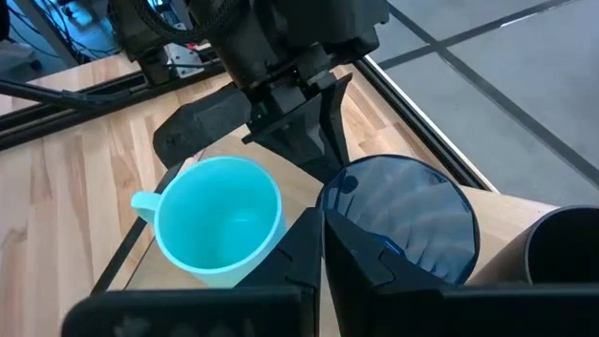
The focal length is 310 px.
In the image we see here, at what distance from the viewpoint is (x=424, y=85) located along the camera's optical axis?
5.988 ft

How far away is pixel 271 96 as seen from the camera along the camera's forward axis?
0.185 m

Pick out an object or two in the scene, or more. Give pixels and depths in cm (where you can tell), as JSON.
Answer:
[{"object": "tumbler", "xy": [405, 221]}, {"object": "mug", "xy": [219, 221], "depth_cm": 27.4}]

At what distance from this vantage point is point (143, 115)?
0.597m

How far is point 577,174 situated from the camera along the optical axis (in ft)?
4.726

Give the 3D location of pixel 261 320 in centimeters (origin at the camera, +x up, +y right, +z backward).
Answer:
(-1.7, -0.4, -3.5)

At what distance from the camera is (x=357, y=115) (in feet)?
1.847

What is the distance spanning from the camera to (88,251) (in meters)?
0.450

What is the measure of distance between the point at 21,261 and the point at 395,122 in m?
0.621

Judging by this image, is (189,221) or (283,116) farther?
(189,221)

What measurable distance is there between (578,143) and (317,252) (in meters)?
2.015

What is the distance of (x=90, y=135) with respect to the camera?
578mm

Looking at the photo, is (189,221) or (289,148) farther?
(189,221)

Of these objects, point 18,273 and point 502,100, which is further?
point 502,100

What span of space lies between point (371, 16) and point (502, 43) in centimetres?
234.2

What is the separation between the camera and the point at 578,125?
5.236 ft

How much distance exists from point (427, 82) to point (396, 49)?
349 millimetres

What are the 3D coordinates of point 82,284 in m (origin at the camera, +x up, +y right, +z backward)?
(-0.160, -0.300, -0.424)
